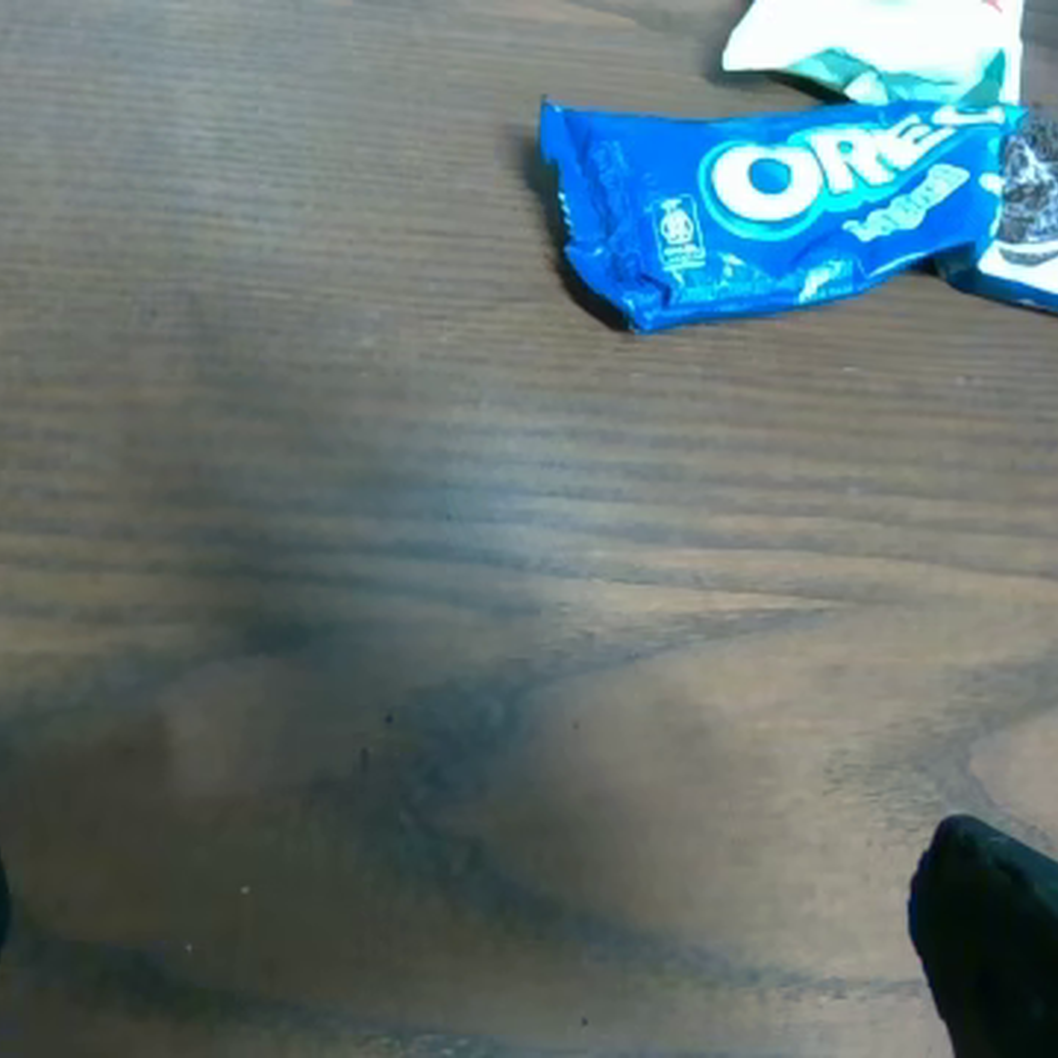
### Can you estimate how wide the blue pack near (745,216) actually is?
About 4.7 cm

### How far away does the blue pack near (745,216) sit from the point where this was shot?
About 21.6 cm

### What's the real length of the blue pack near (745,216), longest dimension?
About 10.5 cm

